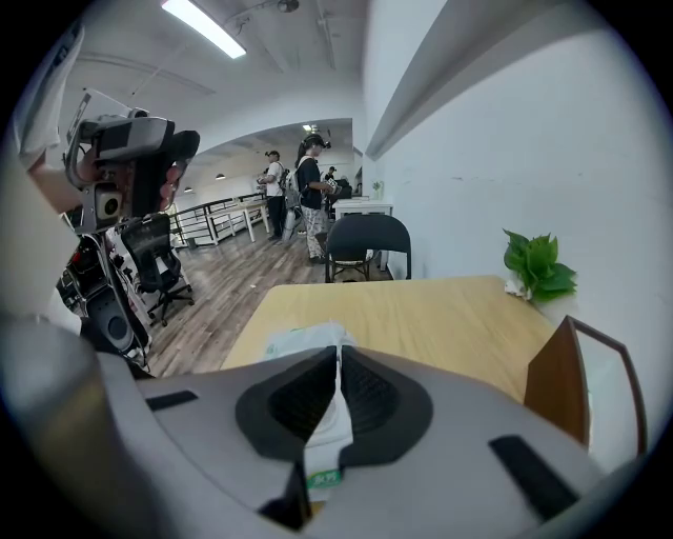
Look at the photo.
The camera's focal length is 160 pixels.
[INFO] the surface at <405, 148> or the surface at <233, 303> in front: the surface at <405, 148>
[INFO] the surface at <251, 258> or the surface at <328, 311> in front: the surface at <328, 311>
[INFO] the surface at <294, 267> or the surface at <235, 192> in front: the surface at <294, 267>
